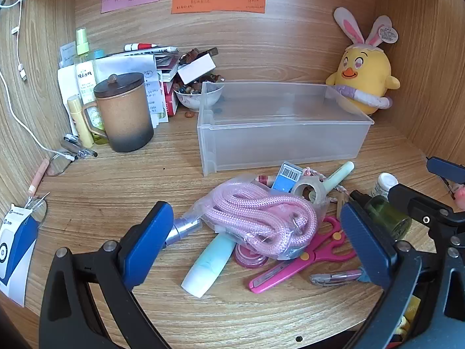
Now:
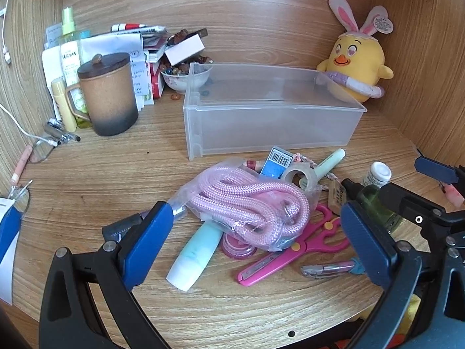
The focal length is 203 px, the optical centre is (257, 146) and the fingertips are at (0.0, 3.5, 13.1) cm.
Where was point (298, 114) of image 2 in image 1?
[308, 129]
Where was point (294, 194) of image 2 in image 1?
[302, 206]
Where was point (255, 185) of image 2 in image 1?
[266, 199]
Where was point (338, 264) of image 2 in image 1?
[346, 273]
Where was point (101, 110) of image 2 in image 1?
[117, 127]
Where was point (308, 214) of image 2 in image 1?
[316, 225]
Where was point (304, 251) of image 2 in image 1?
[313, 260]
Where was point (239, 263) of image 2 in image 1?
[250, 272]
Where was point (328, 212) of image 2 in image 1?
[336, 223]
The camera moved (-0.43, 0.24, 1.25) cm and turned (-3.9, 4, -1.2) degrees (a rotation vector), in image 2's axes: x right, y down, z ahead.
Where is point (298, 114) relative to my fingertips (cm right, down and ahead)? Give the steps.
In image 1: (308, 129)
Lens distortion: small
Corrected for the turn = (308, 129) rotated by (3.9, -4, 1.2) degrees = (294, 116)
Shift in x = 294 − 298 = -4 px, too small to triangulate
Estimated depth ≈ 25.0 cm
Right of the camera ≈ 5.2 cm
Down from the camera ≈ -4.0 cm
From the fingertips = (right, down, depth) − fingertips = (5.2, -4.0, 25.0) − (0.0, 3.5, 13.1) = (5.2, -7.5, 11.9) cm
Would the fingertips close on that exact spot? no
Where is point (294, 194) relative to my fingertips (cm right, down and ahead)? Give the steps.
In image 1: (302, 206)
Lens distortion: small
Corrected for the turn = (302, 206) rotated by (3.9, -4, 1.2) degrees = (286, 191)
Shift in x = 286 − 294 = -8 px, too small to triangulate
Estimated depth ≈ 17.9 cm
Right of the camera ≈ 3.3 cm
Down from the camera ≈ 4.4 cm
From the fingertips = (right, down, depth) − fingertips = (3.3, 4.4, 17.9) − (0.0, 3.5, 13.1) = (3.3, 0.9, 4.8) cm
Would the fingertips close on that exact spot? no
